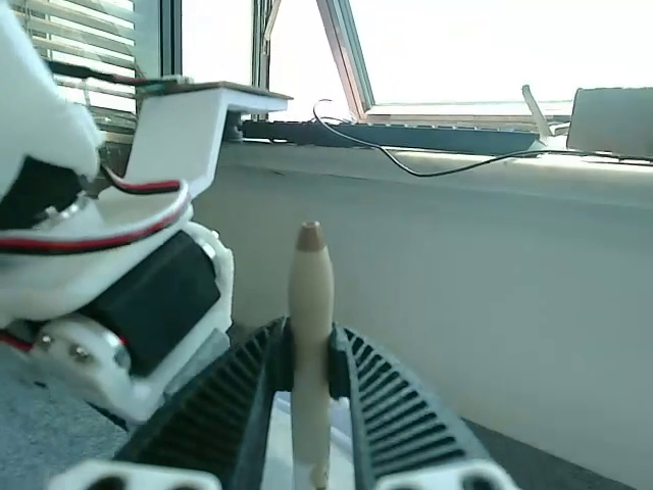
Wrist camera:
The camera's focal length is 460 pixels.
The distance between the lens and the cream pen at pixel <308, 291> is 11 centimetres.
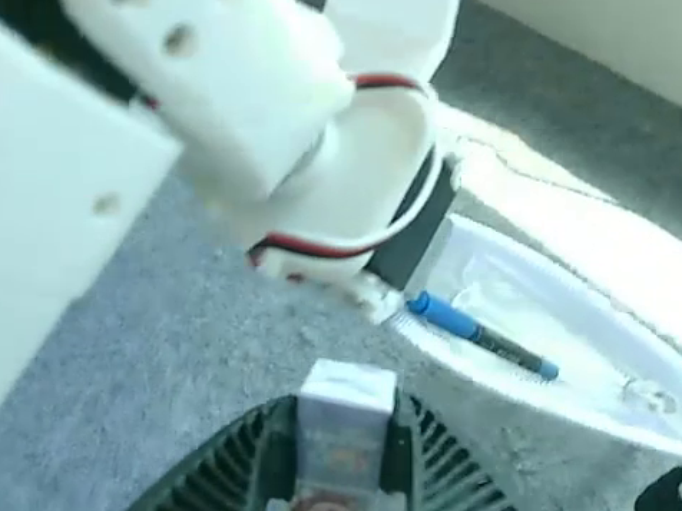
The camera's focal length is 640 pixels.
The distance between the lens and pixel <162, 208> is 49 centimetres.
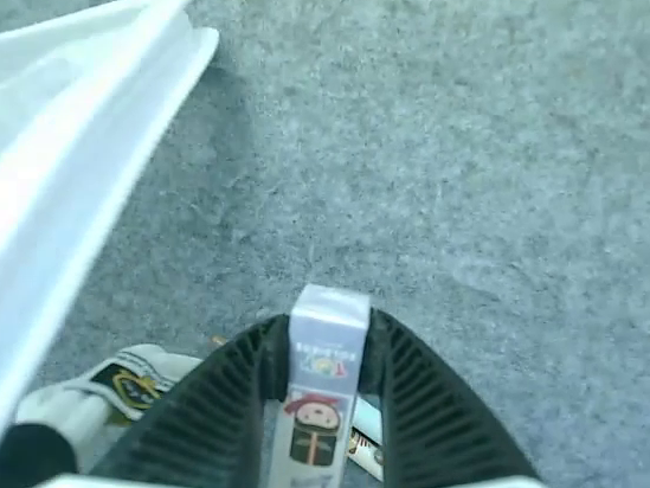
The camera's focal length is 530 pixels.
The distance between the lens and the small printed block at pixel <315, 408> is 13 centimetres.
